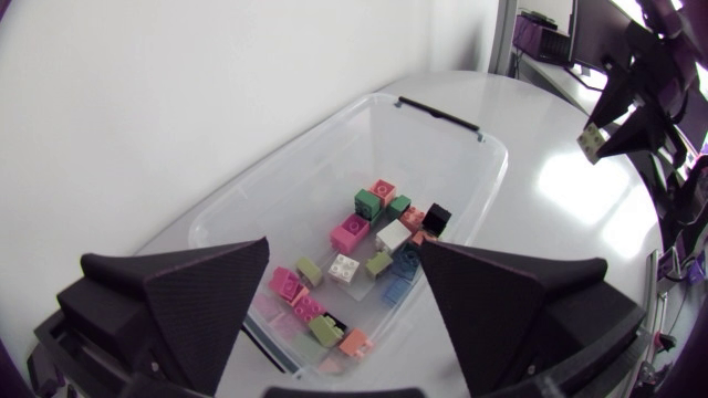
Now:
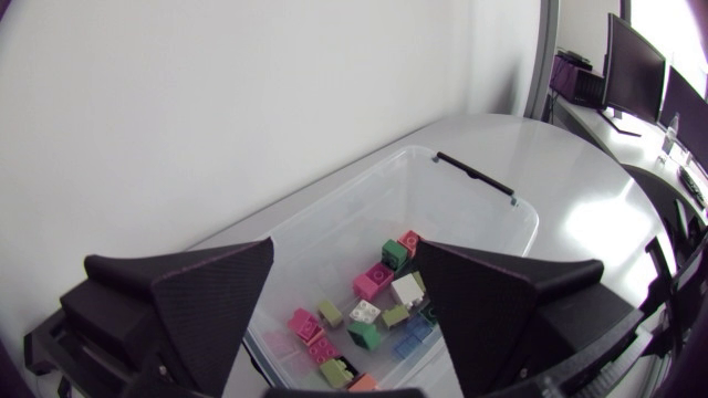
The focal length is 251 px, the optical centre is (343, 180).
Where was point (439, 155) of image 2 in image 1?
[401, 99]
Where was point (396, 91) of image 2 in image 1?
[356, 51]
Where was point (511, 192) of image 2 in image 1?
[476, 128]
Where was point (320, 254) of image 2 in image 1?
[291, 206]
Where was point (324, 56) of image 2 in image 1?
[282, 21]
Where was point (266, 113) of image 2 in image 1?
[227, 81]
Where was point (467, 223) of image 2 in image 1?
[436, 165]
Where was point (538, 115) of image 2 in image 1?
[502, 72]
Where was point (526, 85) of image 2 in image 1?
[488, 44]
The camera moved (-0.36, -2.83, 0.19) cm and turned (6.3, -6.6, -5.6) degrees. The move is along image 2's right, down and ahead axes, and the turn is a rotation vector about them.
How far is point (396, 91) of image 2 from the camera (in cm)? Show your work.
In image 1: (356, 51)
Lens distortion: too large to triangulate
Depth ~ 58.6 cm
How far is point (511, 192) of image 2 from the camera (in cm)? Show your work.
In image 1: (476, 128)
Lens distortion: too large to triangulate
Depth ~ 22.5 cm
